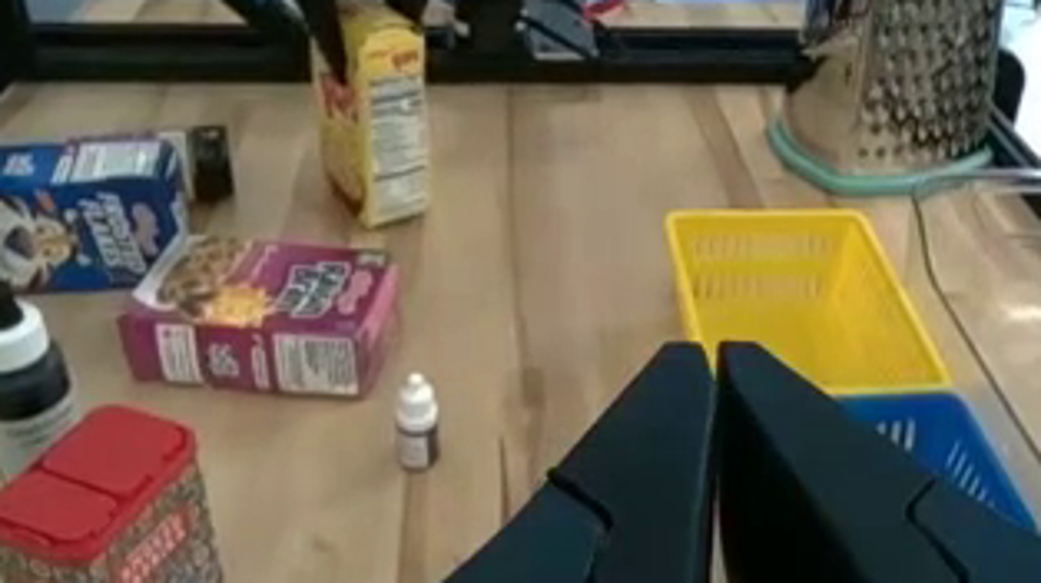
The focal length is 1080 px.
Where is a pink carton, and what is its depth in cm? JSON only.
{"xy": [263, 316], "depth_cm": 51.6}
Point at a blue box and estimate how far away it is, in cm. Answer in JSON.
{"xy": [64, 207], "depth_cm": 55.8}
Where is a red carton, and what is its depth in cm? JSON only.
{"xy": [94, 525], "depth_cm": 35.5}
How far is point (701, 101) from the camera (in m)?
0.846
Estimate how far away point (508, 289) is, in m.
0.618
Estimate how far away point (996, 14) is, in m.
0.720
